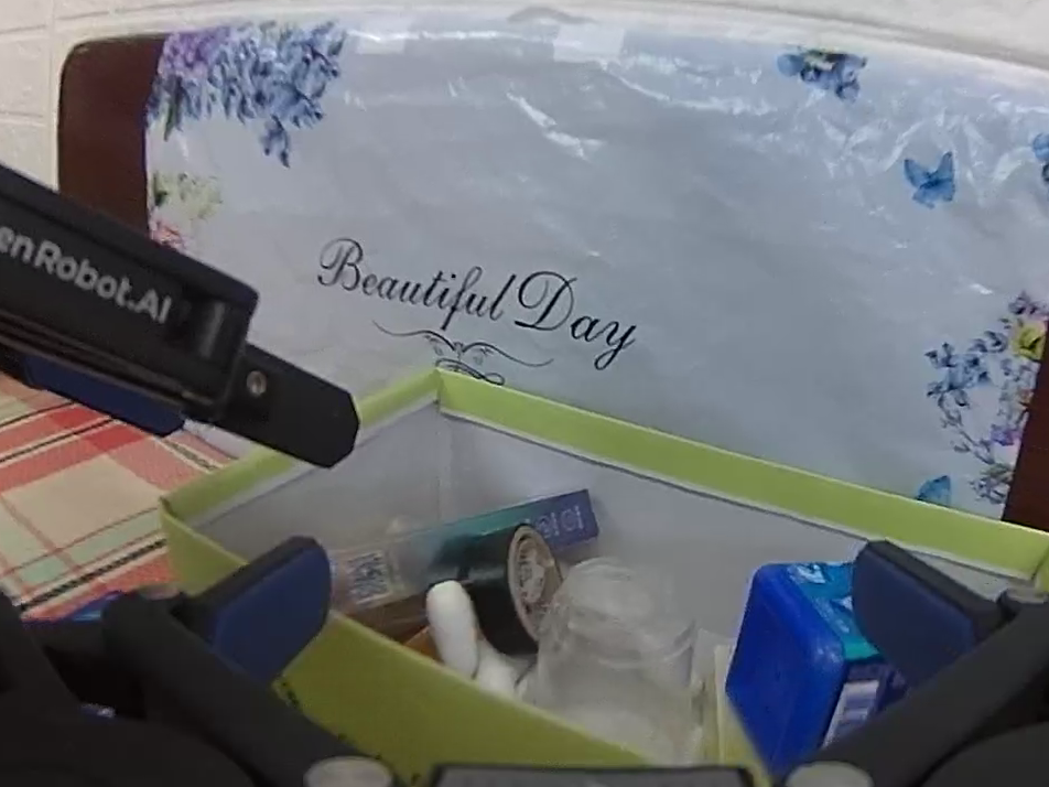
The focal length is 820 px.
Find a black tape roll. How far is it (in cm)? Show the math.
Position in the image: (508, 573)
Endpoints: (470, 537), (541, 621)
Apparent span = sqrt((541 - 470)**2 + (621 - 537)**2) = 110 px
True span ~ 3.9 cm
Depth = focal length * true span / apparent span = 820 * 3.9 / 110 = 29.1 cm
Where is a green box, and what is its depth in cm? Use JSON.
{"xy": [447, 444], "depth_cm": 38.1}
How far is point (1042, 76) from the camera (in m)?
0.25
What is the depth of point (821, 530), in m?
0.30
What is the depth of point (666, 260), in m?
0.31
